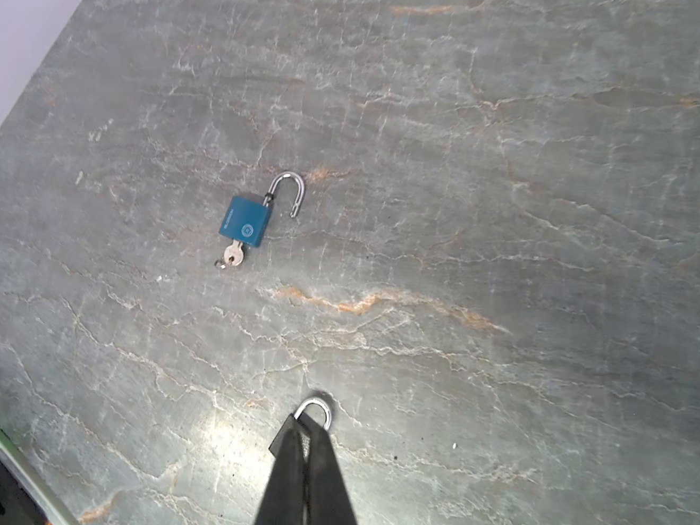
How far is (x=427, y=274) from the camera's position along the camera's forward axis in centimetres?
28.5

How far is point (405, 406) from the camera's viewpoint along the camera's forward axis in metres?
0.268

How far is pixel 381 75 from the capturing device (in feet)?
1.070

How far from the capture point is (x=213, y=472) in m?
0.276

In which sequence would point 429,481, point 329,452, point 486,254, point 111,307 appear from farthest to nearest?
point 111,307 > point 486,254 > point 429,481 > point 329,452

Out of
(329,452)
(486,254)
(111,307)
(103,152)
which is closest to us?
(329,452)

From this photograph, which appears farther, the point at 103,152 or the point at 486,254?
the point at 103,152

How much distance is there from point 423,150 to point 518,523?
251 millimetres

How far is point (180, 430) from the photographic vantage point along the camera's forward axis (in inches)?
11.24

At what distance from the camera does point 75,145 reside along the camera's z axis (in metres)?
0.366

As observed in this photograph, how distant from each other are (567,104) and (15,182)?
1.857ft

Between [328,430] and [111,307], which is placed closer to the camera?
[328,430]

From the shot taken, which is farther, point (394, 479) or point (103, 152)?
point (103, 152)

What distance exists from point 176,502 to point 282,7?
1.454 feet

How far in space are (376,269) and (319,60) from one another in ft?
0.660

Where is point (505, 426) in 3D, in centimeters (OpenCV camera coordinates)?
(10.0, 10.1, 25.8)

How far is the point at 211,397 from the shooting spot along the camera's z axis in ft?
0.943

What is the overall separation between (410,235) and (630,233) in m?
0.144

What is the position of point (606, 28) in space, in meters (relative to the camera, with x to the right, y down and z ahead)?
(0.199, -0.174, 0.305)

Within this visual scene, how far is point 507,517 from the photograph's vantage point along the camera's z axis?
248mm

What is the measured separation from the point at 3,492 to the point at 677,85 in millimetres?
622

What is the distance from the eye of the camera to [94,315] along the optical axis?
12.54 inches

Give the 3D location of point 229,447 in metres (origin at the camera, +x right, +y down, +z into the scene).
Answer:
(-0.096, 0.136, 0.278)
